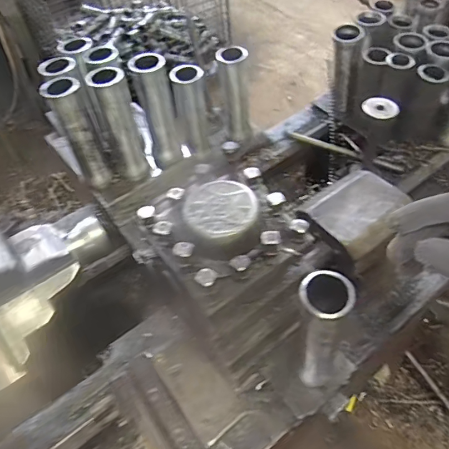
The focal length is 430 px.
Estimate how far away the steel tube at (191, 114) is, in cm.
79.1
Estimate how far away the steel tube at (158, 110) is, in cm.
72.8
